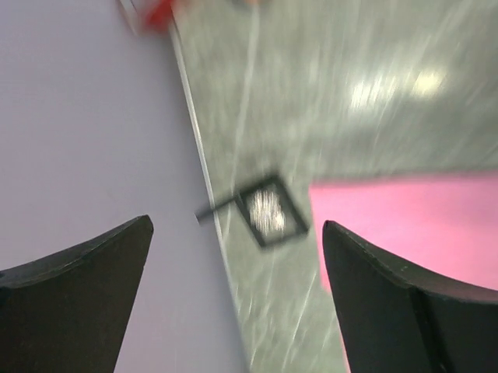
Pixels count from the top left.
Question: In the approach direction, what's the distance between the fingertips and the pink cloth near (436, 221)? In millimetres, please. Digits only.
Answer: 66

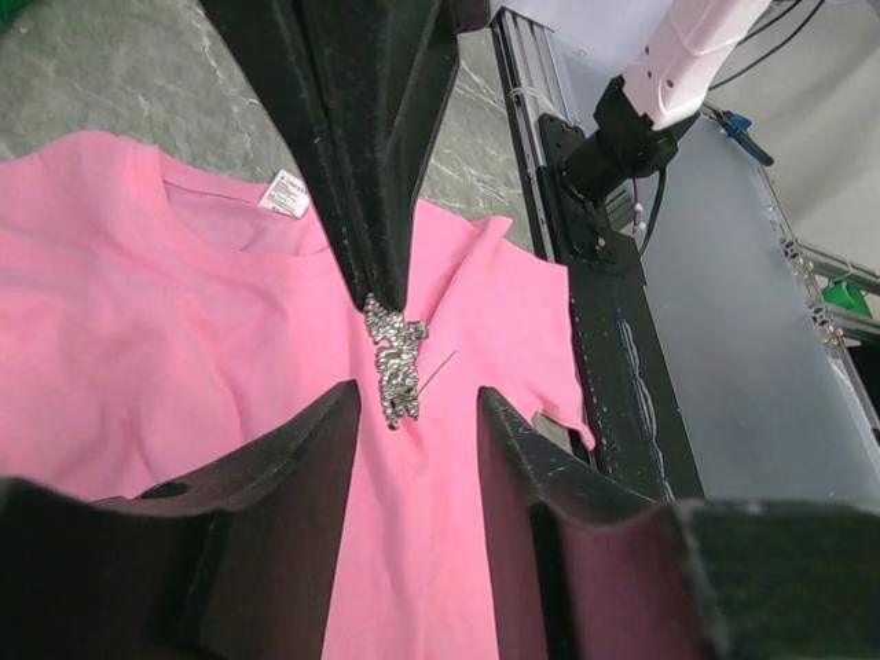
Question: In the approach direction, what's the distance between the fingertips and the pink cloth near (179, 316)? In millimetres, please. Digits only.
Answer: 132

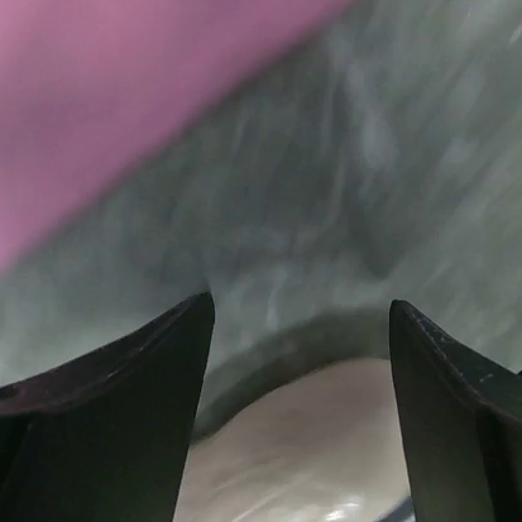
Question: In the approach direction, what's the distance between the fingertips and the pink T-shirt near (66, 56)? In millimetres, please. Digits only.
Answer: 15

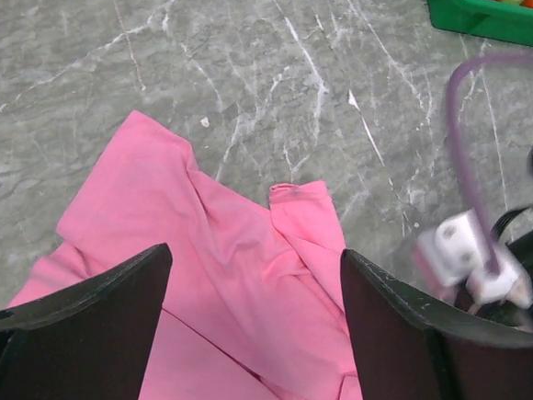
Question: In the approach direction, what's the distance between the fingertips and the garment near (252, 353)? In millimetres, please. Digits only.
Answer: 26

